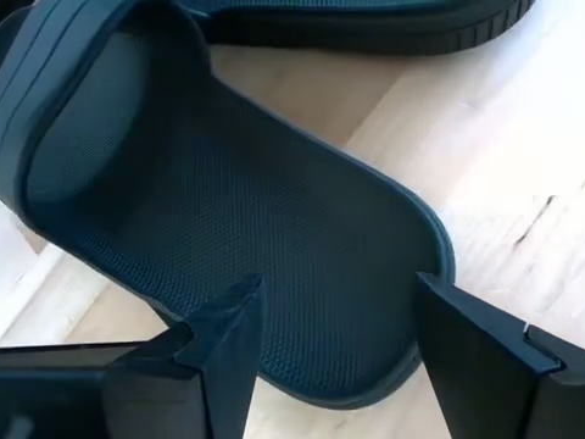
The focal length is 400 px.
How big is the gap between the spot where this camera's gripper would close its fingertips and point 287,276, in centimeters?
4.2

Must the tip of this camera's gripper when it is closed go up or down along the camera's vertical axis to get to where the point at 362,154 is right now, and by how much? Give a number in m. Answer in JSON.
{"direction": "up", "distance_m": 0.047}

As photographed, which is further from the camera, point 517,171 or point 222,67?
point 222,67

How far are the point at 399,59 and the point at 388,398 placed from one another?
137mm

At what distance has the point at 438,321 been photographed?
7.7 cm

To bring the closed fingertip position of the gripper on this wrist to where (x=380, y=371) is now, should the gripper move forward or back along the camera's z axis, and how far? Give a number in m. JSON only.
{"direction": "forward", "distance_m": 0.022}

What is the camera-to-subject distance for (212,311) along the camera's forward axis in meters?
0.079

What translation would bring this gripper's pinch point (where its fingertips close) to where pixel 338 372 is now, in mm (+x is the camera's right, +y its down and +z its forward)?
(6, 32, 25)

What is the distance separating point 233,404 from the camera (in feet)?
0.245

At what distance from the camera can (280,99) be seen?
0.596 ft

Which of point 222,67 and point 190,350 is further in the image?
point 222,67

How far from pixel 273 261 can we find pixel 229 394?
82 mm

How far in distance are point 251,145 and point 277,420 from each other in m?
0.109

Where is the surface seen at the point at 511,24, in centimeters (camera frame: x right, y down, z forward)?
(8.5, -7.5, 15.2)

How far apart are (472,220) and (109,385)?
140mm

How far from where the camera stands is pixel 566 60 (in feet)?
0.496

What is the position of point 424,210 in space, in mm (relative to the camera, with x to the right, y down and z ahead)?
(48, -3, 142)

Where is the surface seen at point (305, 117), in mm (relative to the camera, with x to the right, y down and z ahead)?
(6, -45, 176)

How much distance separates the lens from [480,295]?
13.9 cm

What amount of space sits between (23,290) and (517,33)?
0.844 feet

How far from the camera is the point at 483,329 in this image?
0.232 feet

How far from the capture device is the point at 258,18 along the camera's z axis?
0.562ft

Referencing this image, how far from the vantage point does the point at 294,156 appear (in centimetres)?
16.1

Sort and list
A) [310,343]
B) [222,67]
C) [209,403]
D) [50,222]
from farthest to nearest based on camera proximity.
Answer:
[222,67]
[50,222]
[310,343]
[209,403]

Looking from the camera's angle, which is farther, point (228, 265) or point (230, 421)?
point (228, 265)

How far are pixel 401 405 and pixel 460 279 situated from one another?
49mm

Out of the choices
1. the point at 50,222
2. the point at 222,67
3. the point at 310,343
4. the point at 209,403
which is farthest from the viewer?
the point at 222,67
